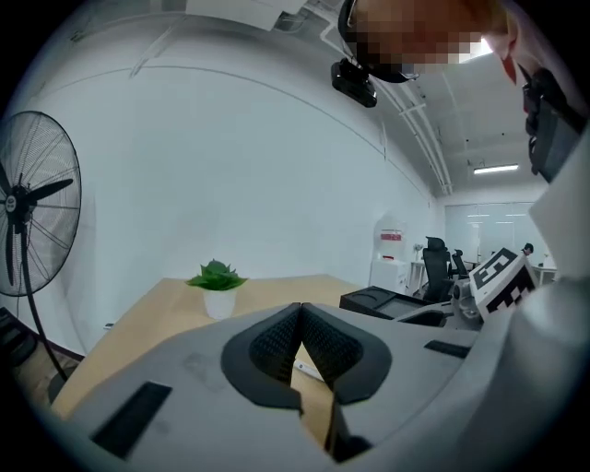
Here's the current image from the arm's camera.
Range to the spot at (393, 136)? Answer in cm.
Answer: 163.5 centimeters
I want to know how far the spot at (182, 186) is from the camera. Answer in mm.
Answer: 539 millimeters
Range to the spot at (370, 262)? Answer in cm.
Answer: 125.1 centimeters
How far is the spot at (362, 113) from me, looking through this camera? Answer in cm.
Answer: 126.0 centimeters
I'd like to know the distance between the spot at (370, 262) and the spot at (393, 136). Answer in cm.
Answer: 199.3 centimeters
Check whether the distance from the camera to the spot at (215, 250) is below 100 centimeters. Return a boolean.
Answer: True
